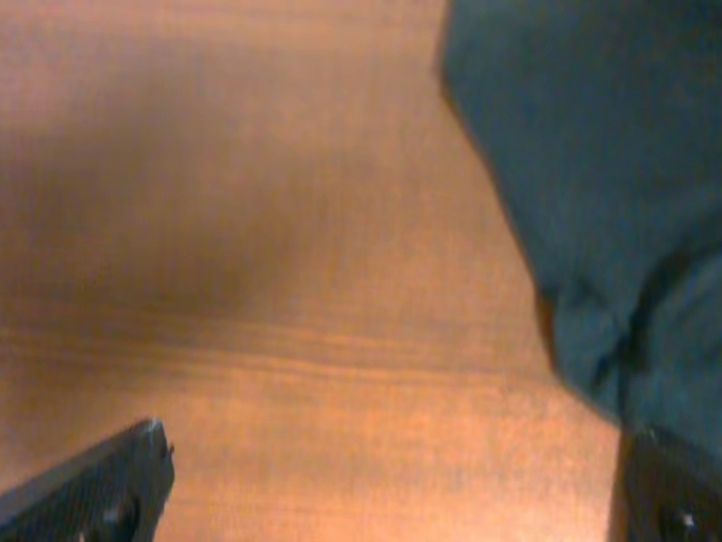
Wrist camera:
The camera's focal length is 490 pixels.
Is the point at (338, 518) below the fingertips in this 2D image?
Yes.
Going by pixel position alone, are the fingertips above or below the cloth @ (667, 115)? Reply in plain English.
The fingertips appear below the cloth @ (667, 115) in the picture.
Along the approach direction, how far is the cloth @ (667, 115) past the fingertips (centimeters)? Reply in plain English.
Close to 33.1 cm.
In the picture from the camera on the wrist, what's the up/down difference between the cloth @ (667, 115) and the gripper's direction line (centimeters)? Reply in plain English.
2.3 cm up relative to the gripper axis.
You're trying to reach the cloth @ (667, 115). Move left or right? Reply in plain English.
I'd say right.
